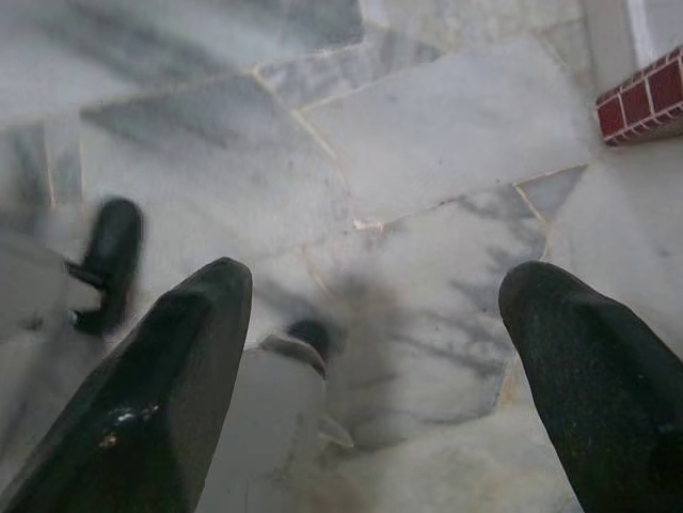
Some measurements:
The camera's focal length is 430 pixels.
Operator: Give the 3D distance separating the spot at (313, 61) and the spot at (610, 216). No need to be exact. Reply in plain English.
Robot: Somewhere around 19 inches.
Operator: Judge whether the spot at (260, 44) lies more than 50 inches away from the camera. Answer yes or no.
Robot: no
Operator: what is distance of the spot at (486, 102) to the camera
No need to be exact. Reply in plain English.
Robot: Approximately 25 inches.
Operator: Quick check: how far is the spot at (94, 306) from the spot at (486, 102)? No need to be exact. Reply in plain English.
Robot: 24 inches
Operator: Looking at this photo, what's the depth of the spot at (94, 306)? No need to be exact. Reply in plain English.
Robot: Approximately 22 inches.
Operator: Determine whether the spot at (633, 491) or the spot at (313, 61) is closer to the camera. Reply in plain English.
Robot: That's the spot at (633, 491).
